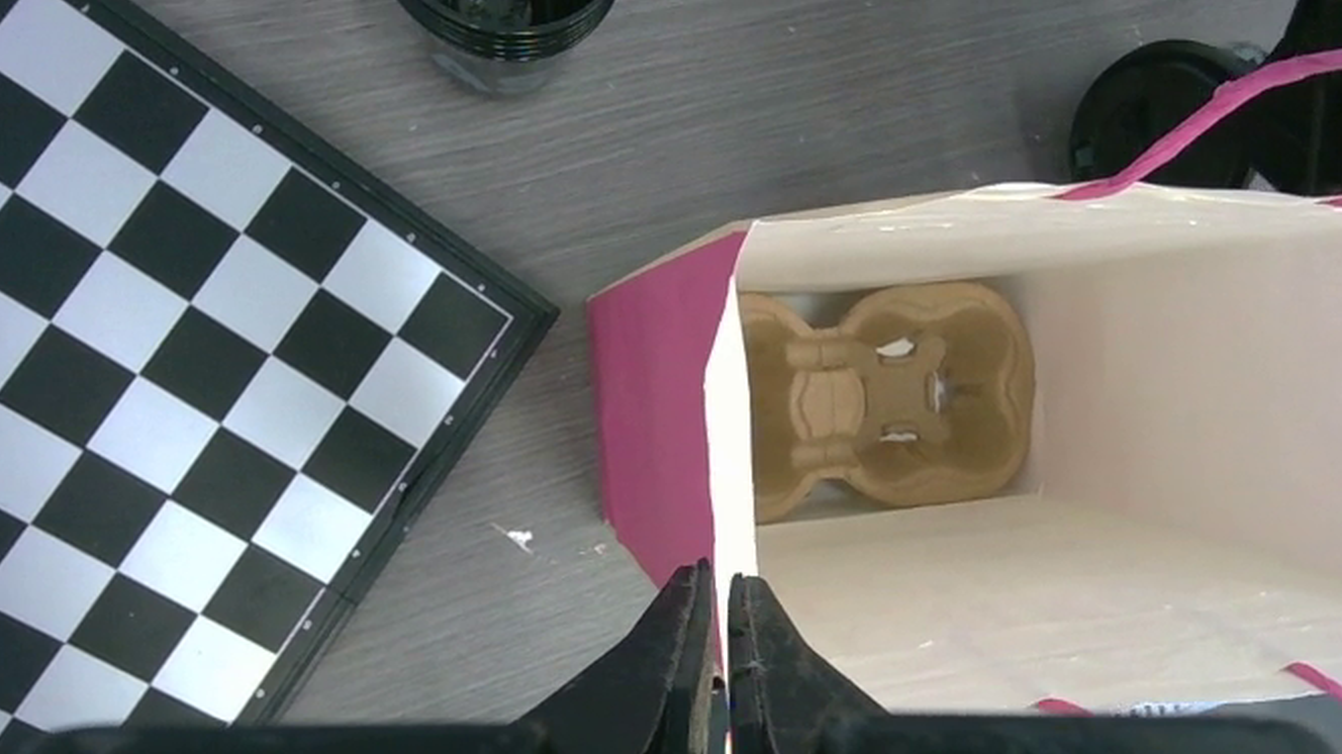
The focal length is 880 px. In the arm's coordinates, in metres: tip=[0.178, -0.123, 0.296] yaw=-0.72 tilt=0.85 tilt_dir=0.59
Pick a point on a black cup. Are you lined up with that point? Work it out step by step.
Black cup: pixel (502, 31)
Where the gripper would land if it went straight down: (558, 485)
Error right in the image ≈ -0.028 m
Error up in the image ≈ 0.162 m
Image right, in the arm's axes = (cos(yaw), sin(yaw)) = (cos(-0.72), sin(-0.72)) = (0.752, -0.659)
Image up, in the arm's axes = (-sin(yaw), cos(yaw)) = (0.659, 0.752)
Move = error right × image right + error up × image up = -0.028 × (0.752, -0.659) + 0.162 × (0.659, 0.752) = (0.086, 0.140) m
New position = tip + move = (0.178, -0.123) + (0.086, 0.140) = (0.264, 0.017) m
Distance to move = √(0.086² + 0.140²) = 0.164 m
Lined up (within 0.02 m)? 0.164 ≥ 0.02, so no
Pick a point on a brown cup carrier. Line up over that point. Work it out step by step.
Brown cup carrier: pixel (894, 393)
Where the gripper would land if it went straight down: (558, 485)
Error right in the image ≈ 0.160 m
Error up in the image ≈ 0.045 m
Image right, in the arm's axes = (cos(yaw), sin(yaw)) = (cos(-0.72), sin(-0.72)) = (0.752, -0.659)
Image up, in the arm's axes = (-sin(yaw), cos(yaw)) = (0.659, 0.752)
Move = error right × image right + error up × image up = 0.160 × (0.752, -0.659) + 0.045 × (0.659, 0.752) = (0.150, -0.072) m
New position = tip + move = (0.178, -0.123) + (0.150, -0.072) = (0.328, -0.195) m
Distance to move = √(0.150² + (-0.072)²) = 0.166 m
Already lined up (within 0.02 m)? 0.166 ≥ 0.02, so no
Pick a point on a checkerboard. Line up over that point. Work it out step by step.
Checkerboard: pixel (199, 344)
Where the gripper would land if it went straight down: (558, 485)
Error right in the image ≈ -0.147 m
Error up in the image ≈ 0.063 m
Image right, in the arm's axes = (cos(yaw), sin(yaw)) = (cos(-0.72), sin(-0.72)) = (0.752, -0.659)
Image up, in the arm's axes = (-sin(yaw), cos(yaw)) = (0.659, 0.752)
Move = error right × image right + error up × image up = -0.147 × (0.752, -0.659) + 0.063 × (0.659, 0.752) = (-0.069, 0.144) m
New position = tip + move = (0.178, -0.123) + (-0.069, 0.144) = (0.109, 0.021) m
Distance to move = √((-0.069)² + 0.144²) = 0.160 m
Already lined up (within 0.02 m)? 0.160 ≥ 0.02, so no
